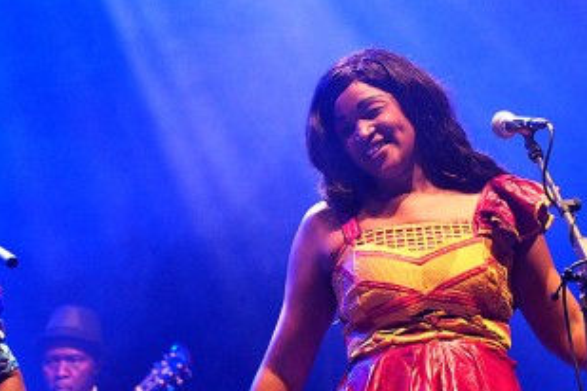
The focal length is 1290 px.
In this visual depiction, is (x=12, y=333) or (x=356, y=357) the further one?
(x=12, y=333)

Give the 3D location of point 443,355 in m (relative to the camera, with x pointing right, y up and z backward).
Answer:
(0.33, -0.35, -2.84)

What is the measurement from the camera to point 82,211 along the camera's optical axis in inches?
289

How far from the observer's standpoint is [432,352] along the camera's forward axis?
285cm

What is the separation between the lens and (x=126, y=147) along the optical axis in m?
7.33

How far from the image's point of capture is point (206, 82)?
731 cm

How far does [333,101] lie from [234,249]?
4159 millimetres

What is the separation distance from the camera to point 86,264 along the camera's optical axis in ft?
24.3

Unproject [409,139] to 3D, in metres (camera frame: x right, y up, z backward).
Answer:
(0.29, 0.14, -3.21)

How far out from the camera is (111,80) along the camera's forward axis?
23.9 feet

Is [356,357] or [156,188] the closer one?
[356,357]

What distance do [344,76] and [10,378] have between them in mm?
1186

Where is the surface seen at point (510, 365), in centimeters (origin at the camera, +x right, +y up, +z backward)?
(48, -38, -292)

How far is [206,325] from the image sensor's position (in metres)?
7.36

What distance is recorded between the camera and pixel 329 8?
23.7ft

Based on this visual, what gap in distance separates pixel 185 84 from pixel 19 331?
1705mm

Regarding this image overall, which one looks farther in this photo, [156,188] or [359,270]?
[156,188]

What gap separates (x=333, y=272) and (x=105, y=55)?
14.5ft

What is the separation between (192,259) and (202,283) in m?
0.15

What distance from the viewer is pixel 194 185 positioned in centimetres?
740

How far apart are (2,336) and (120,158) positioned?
4009 millimetres
